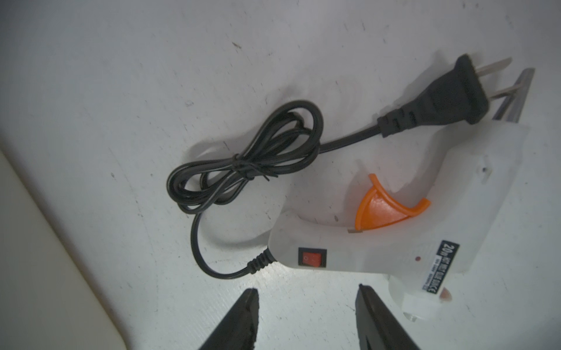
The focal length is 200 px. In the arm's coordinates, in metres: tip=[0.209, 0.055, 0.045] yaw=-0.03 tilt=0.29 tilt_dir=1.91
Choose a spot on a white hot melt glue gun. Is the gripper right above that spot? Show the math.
White hot melt glue gun: pixel (394, 218)
Spot straight below the gripper: (296, 265)
Gap right in the image ≈ 0.056 m
Gap up in the image ≈ 0.025 m
Image right, in the arm's axes = (cos(yaw), sin(yaw)) = (cos(-0.03), sin(-0.03)) = (1.000, -0.030)
Image up, in the arm's axes = (-sin(yaw), cos(yaw)) = (0.030, 1.000)
Move = gap right * image right + gap up * image up = 0.056 * (1.000, -0.030) + 0.025 * (0.030, 1.000) = (0.057, 0.023) m
Target = tip + move = (0.209, 0.055) + (0.057, 0.023) = (0.266, 0.078) m
Length of the move = sqrt(0.057^2 + 0.023^2) = 0.061 m
Lined up (within 0.02 m)? 0.061 >= 0.02, so no
